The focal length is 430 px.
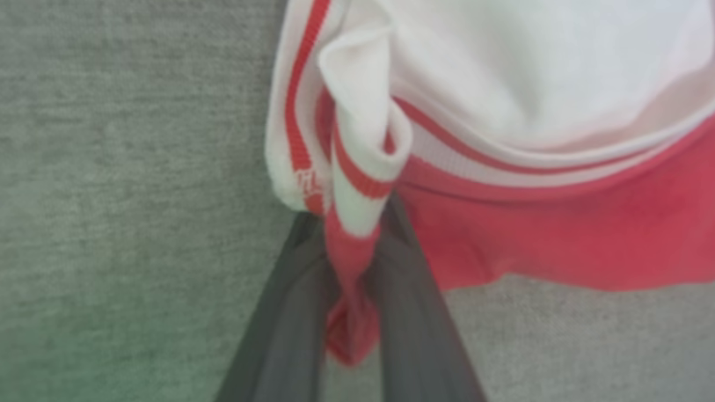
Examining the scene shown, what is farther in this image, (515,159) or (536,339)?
(536,339)

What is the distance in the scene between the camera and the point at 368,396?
0.369ft

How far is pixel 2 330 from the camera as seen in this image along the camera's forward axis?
8.4 centimetres

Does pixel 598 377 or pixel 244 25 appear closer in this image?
pixel 244 25

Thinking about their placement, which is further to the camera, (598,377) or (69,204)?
(598,377)

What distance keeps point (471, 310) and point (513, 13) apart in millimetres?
75

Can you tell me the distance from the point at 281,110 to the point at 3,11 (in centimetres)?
5.2

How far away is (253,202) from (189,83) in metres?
0.027

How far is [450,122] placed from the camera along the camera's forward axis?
0.290ft

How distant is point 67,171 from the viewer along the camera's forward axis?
0.081 meters

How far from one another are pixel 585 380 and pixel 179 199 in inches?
4.96

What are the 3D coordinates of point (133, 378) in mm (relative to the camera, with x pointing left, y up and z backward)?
(46, -36, -93)

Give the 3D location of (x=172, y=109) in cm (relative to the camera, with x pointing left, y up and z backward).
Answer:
(3.6, 1.8, -8.4)

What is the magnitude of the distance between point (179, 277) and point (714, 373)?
0.586 feet

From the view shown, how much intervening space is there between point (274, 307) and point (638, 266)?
4.34 inches

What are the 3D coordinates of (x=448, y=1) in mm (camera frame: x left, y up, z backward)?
(-18, 39, -81)

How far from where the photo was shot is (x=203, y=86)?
84 millimetres

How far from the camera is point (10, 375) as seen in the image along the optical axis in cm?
8.6

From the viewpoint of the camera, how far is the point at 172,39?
0.081m

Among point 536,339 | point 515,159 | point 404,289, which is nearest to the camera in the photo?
point 404,289

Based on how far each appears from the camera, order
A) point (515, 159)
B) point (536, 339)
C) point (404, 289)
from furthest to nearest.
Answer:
point (536, 339) > point (515, 159) > point (404, 289)

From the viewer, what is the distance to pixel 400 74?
0.085 meters

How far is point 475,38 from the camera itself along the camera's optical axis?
0.083 meters
